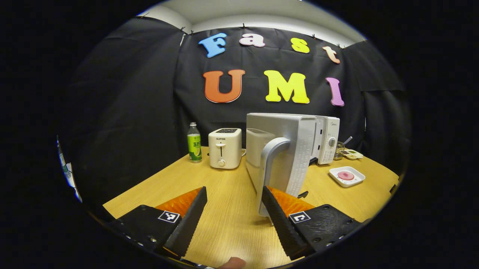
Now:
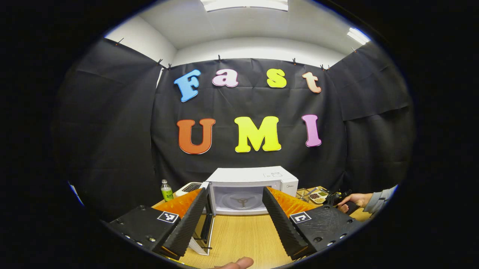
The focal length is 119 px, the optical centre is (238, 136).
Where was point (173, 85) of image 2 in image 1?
[197, 45]
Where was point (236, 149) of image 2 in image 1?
[267, 98]
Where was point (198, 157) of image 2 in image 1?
[225, 107]
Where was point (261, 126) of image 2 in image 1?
[290, 79]
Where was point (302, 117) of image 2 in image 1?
[326, 78]
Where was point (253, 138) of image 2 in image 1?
[282, 89]
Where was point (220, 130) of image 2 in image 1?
[250, 80]
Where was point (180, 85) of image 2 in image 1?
[205, 45]
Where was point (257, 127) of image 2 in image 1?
[286, 81]
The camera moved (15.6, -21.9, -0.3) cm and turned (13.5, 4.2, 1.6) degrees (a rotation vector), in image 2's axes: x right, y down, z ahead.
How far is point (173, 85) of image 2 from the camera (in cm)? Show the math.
Match in image 1: (197, 45)
Lens distortion: too large to triangulate
Depth ≈ 93.5 cm
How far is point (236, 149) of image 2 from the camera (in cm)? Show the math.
Match in image 1: (267, 98)
Lens distortion: too large to triangulate
Depth ≈ 90.6 cm
